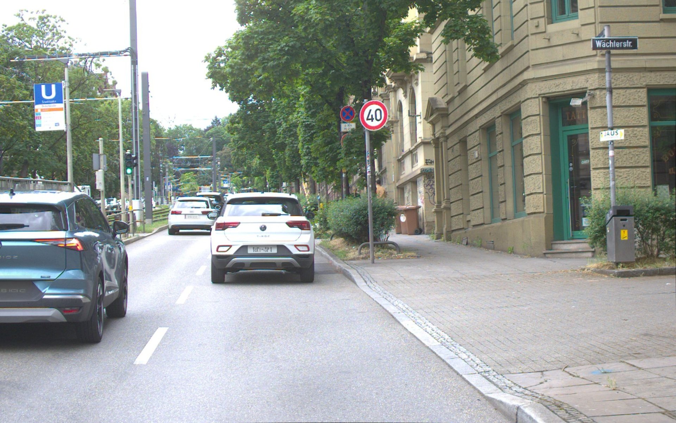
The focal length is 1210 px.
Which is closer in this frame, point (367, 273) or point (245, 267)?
point (245, 267)

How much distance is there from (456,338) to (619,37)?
1205 centimetres

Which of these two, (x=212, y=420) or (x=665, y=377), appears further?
(x=665, y=377)

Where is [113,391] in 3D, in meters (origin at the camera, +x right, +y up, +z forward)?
(-1.74, -1.42, 9.42)

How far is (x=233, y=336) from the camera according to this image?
43.0 feet

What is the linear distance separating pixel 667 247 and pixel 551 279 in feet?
6.45

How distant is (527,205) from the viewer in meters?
26.1

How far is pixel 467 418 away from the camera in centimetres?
835

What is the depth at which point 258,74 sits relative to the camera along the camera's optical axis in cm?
2677

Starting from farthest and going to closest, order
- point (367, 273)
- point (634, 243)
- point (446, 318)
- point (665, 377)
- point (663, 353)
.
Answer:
point (367, 273) → point (634, 243) → point (446, 318) → point (663, 353) → point (665, 377)

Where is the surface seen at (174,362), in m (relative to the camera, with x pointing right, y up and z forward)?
(-1.48, -1.41, 11.06)

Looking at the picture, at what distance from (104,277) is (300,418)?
4.24 meters

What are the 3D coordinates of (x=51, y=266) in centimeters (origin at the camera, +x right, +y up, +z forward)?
(-260, -53, 1102)

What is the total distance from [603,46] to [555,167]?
2500 mm

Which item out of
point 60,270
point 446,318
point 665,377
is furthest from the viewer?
point 446,318

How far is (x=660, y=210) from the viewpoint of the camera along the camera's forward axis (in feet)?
61.9

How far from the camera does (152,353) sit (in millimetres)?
11883

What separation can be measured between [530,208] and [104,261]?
15443 millimetres

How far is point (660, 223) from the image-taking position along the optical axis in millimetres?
18838

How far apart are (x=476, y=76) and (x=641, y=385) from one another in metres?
23.3

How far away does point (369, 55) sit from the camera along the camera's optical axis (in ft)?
86.4

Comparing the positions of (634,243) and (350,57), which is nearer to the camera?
(634,243)

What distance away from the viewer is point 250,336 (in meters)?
13.1
